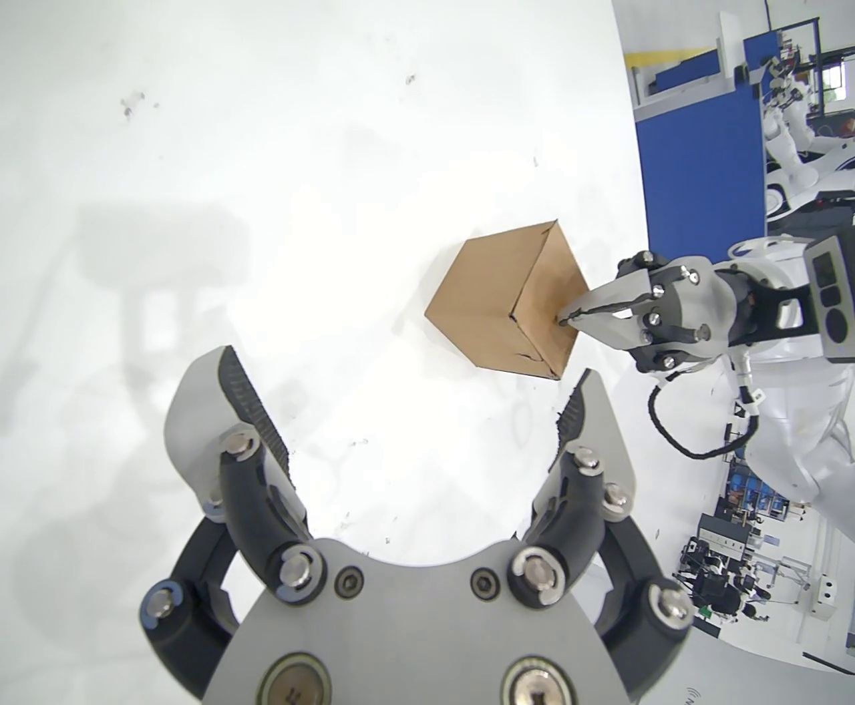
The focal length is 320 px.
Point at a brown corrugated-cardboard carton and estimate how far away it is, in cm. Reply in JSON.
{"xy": [497, 304], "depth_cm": 20.2}
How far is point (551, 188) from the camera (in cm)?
33.7
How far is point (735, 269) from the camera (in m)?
0.23
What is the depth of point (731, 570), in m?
4.38
